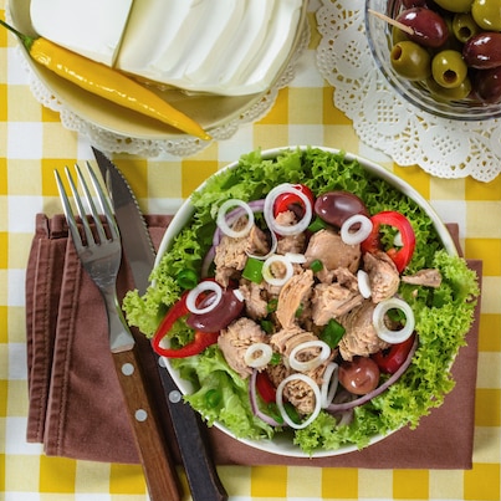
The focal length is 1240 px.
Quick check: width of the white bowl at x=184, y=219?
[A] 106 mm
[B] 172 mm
B
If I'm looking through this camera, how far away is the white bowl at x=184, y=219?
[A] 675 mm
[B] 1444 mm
A
